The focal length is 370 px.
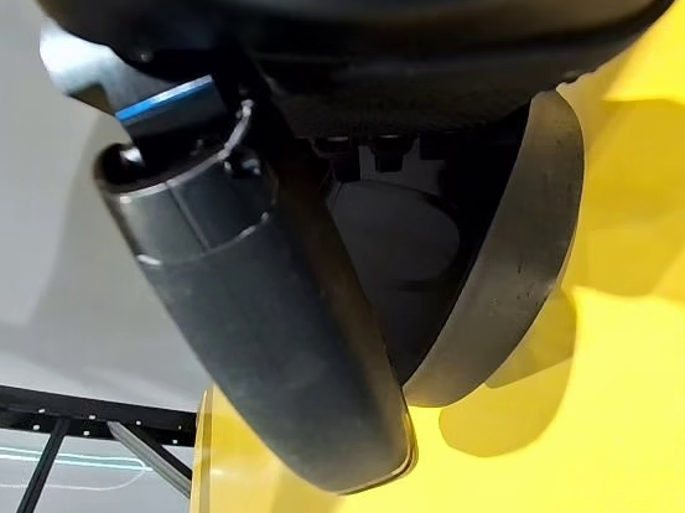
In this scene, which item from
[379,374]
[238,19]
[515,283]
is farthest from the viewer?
[515,283]

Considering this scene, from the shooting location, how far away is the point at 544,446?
114 millimetres

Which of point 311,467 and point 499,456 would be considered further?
point 499,456

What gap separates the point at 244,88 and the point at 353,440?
69mm

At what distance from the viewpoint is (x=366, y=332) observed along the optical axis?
75 millimetres

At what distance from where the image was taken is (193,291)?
2.41 inches

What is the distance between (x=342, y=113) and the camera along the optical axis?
67 mm

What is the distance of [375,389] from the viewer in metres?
0.078

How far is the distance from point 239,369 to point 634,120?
14.1cm

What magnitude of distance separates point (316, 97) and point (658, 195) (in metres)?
0.107

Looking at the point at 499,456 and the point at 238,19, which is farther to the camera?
the point at 499,456

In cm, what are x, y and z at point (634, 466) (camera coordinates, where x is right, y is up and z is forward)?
(7.5, -5.4, 9.3)

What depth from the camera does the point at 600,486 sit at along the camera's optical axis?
9.8cm

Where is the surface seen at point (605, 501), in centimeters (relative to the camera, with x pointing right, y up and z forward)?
(7.0, -6.5, 9.6)

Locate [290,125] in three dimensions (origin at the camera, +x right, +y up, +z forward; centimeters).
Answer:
(-0.9, 2.4, 7.0)

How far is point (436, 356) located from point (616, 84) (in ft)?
0.375

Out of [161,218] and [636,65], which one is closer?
[161,218]

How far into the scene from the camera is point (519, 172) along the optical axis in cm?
9.6

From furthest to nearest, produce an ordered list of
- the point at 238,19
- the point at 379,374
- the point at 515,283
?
the point at 515,283, the point at 379,374, the point at 238,19

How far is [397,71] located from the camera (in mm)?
55

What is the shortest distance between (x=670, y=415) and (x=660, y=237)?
0.158 feet

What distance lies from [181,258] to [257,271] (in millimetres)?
11

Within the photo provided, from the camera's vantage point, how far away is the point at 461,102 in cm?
6.4
